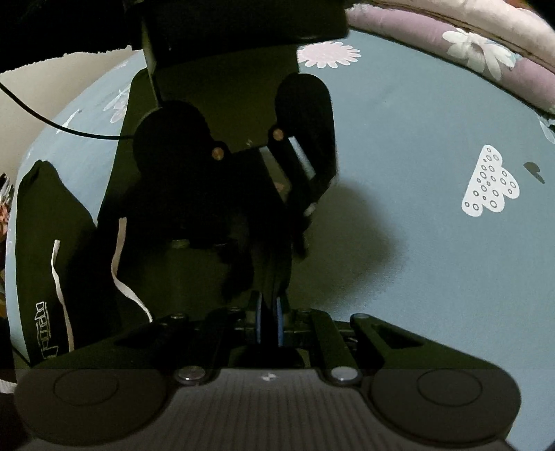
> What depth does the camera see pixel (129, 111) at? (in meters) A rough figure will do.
approx. 0.47 meters
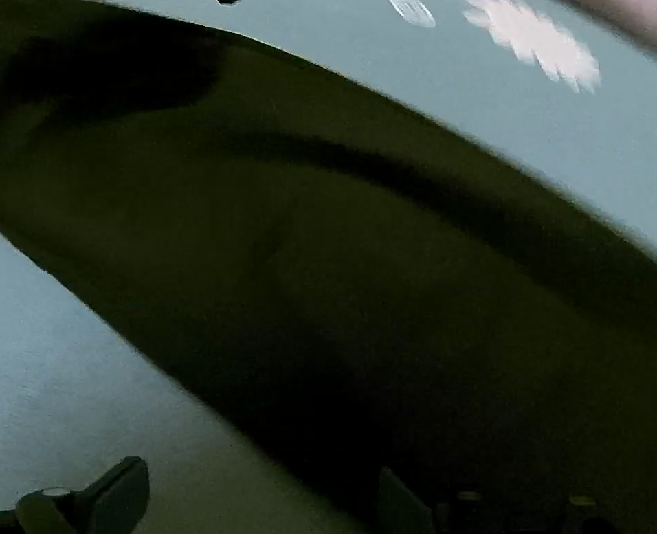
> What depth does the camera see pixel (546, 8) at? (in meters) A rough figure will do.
approx. 0.49 meters
